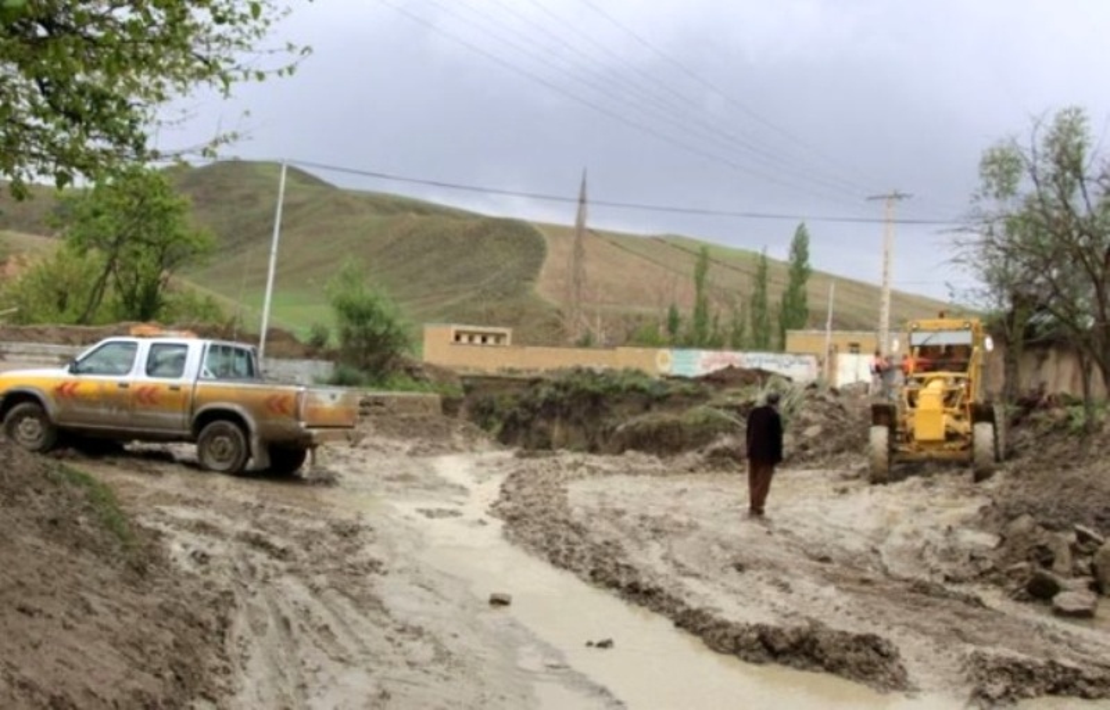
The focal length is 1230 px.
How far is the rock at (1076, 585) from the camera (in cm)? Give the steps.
Edge pixels: (1058, 582), (1093, 582)
Physical size ≈ 38.2 cm
Apparent size = 1093 − 1058 = 35 px
Depth = focal length × physical size ÷ apparent size = 1230 × 38.2 ÷ 35 = 1342.5 cm
